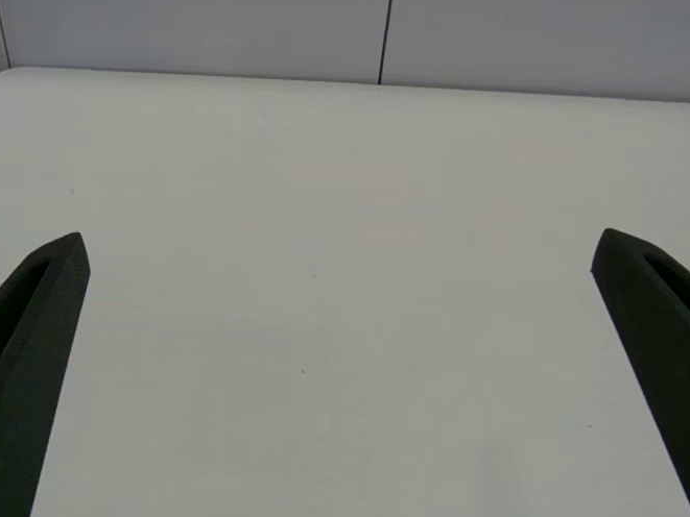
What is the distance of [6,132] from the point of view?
1.910 feet

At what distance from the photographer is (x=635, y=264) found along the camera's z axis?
116 mm

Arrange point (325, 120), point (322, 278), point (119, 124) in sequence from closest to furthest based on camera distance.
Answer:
point (322, 278) < point (119, 124) < point (325, 120)

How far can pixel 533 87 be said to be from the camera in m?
0.761

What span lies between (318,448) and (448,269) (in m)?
0.184

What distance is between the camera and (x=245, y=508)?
0.312m

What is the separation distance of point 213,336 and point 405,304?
127 mm

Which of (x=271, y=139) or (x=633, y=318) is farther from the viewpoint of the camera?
(x=271, y=139)

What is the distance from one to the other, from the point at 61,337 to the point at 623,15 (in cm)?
74.8

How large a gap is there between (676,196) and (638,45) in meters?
0.224

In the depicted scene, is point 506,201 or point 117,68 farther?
point 117,68

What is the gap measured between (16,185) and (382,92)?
380 millimetres

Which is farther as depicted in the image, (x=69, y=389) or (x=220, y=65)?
(x=220, y=65)

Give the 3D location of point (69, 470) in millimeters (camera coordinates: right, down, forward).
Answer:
(-135, 104, 317)

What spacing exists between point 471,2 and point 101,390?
543 millimetres

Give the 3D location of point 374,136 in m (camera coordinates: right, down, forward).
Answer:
(0.026, -0.114, 0.638)

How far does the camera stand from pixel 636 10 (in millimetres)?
718

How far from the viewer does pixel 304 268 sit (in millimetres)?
466

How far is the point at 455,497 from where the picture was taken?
33.0cm

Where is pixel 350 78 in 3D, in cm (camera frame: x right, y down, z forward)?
(0.4, -19.4, 73.8)

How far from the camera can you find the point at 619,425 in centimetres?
38.1

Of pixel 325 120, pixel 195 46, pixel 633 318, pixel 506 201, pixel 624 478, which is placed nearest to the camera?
pixel 633 318

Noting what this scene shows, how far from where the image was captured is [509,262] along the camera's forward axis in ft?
1.625
